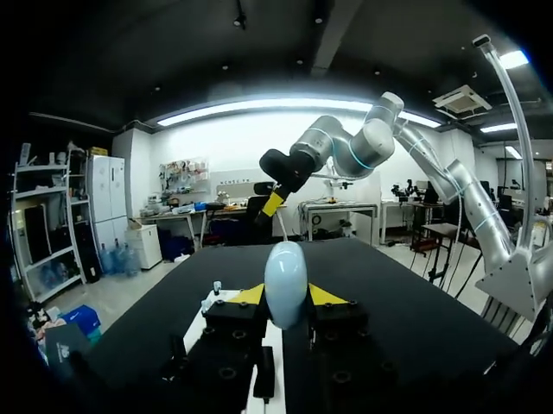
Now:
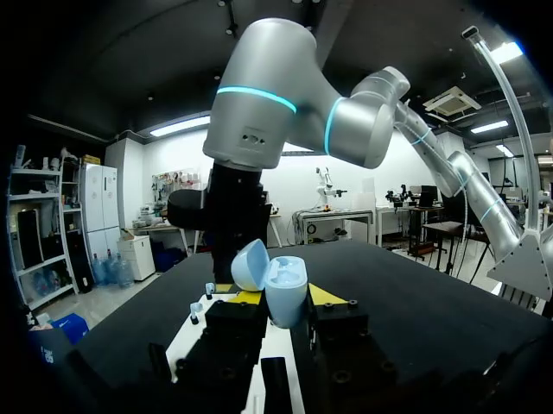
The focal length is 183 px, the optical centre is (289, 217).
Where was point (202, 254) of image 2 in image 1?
[210, 249]
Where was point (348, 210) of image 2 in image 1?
[353, 203]
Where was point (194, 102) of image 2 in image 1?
[202, 92]
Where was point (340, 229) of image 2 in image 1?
[344, 221]
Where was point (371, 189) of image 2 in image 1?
[377, 182]
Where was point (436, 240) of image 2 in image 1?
[438, 237]
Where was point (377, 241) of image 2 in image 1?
[380, 234]
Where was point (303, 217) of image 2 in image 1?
[309, 208]
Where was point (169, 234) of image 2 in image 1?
[176, 222]
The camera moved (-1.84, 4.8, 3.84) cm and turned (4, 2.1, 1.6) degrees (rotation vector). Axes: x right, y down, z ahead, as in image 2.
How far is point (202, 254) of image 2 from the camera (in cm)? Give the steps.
Same point in image 1: (210, 249)
Lens distortion: too large to triangulate
Depth ≈ 64.1 cm
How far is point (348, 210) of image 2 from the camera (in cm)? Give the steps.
Same point in image 1: (353, 203)
Lens distortion: small
Without the rotation = (353, 203) rotated by (-4, -2.1, -1.6) degrees = (345, 214)
Disparity in y = 214 - 210 = 4 px, too small to triangulate
Depth ≈ 240.4 cm
